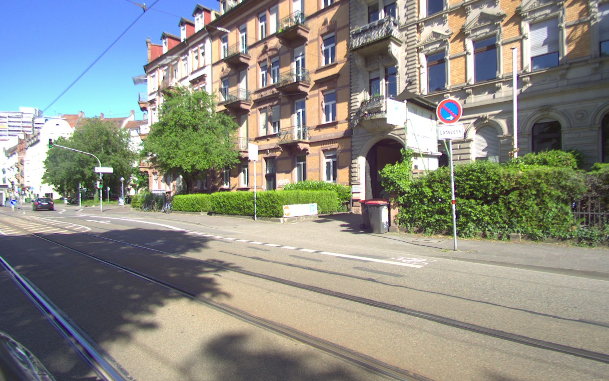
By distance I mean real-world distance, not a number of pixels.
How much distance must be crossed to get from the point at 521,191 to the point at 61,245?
562 inches

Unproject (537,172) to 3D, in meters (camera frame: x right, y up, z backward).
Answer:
(6.06, 0.45, -8.98)

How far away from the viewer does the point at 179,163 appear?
22.3 m

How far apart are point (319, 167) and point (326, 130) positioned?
7.66 feet

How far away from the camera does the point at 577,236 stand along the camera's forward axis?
834 cm

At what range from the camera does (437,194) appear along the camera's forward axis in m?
10.6

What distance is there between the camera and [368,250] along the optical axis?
368 inches

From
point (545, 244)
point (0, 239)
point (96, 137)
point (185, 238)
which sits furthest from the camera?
point (96, 137)

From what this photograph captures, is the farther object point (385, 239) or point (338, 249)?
point (385, 239)

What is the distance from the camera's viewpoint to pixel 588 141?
12.8m

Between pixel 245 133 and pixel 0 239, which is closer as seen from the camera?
pixel 0 239

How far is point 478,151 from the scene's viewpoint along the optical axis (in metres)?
15.7

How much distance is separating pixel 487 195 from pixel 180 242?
964 cm

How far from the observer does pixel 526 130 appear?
14159 mm

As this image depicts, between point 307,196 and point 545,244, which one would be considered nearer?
point 545,244

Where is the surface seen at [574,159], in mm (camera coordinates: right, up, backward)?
(9612, 1076, -12294)

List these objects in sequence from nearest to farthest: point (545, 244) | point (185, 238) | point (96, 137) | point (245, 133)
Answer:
point (545, 244) → point (185, 238) → point (245, 133) → point (96, 137)

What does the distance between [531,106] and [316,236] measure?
403 inches

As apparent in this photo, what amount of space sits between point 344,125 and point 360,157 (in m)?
2.28

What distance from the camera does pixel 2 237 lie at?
564 inches

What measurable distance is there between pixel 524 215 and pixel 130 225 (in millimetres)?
19032

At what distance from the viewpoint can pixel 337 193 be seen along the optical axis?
20.0 metres

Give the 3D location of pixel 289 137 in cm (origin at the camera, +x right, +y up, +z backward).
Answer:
(-104, 358, -2362)
